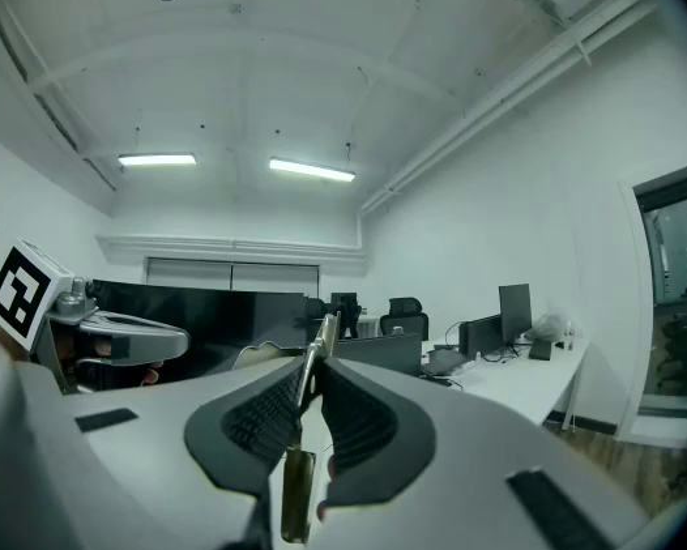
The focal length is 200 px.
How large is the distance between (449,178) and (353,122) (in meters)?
1.52

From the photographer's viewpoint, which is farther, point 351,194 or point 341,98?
point 351,194

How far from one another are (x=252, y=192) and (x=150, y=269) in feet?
8.82

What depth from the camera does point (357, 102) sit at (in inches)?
77.41

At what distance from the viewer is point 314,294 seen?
413.1 cm

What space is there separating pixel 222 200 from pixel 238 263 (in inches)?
51.73

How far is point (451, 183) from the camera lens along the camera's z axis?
2338mm

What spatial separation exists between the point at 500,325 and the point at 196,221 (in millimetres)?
4600

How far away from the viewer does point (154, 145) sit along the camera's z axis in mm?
1917

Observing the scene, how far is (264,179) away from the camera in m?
3.29

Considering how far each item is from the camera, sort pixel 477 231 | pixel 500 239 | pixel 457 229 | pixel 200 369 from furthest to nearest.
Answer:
pixel 457 229 → pixel 477 231 → pixel 500 239 → pixel 200 369

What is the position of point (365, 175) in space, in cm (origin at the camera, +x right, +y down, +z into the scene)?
(42.9, -183.9, 341.1)

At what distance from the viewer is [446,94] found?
1665 mm

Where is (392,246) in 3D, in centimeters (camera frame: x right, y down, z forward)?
(91.8, -52.8, 362.1)

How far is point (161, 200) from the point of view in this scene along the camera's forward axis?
278.0cm

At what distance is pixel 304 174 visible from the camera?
3.29 metres

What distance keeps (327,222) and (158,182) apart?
369.2 cm

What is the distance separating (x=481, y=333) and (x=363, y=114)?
276.4cm

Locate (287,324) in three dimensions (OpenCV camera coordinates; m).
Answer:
(-0.184, 0.169, 0.635)

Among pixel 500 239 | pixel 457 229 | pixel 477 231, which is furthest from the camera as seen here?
pixel 457 229

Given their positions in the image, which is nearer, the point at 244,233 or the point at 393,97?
the point at 393,97

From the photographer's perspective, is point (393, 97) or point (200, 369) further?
point (393, 97)

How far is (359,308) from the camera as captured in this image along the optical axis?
3.49 m
